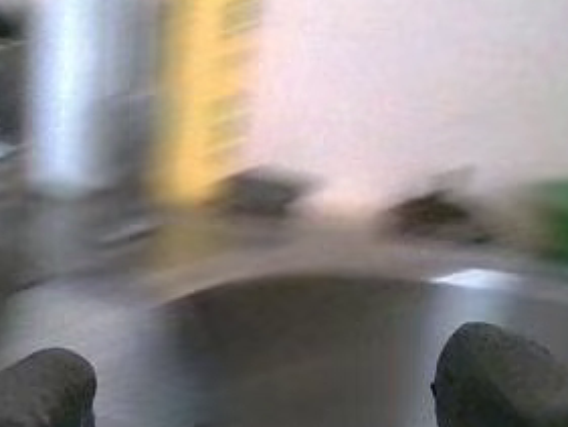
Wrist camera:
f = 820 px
Quick one: the surface at column 98, row 274 or the surface at column 174, row 160, which is farther out from the camera?
The surface at column 174, row 160

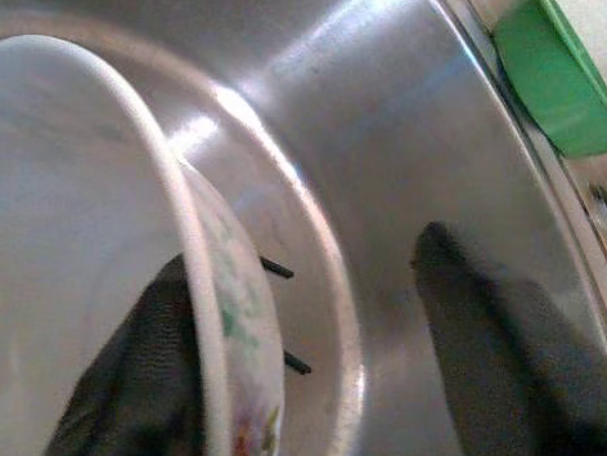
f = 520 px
Quick one: the surface at column 493, row 317 or the surface at column 336, row 410, which is farther out from the camera?
The surface at column 336, row 410

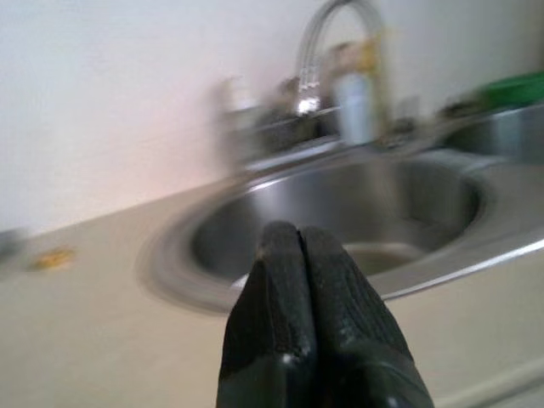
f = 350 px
Quick one: the surface at column 137, row 244 or the surface at column 524, row 189, which is farther out from the camera?
The surface at column 137, row 244

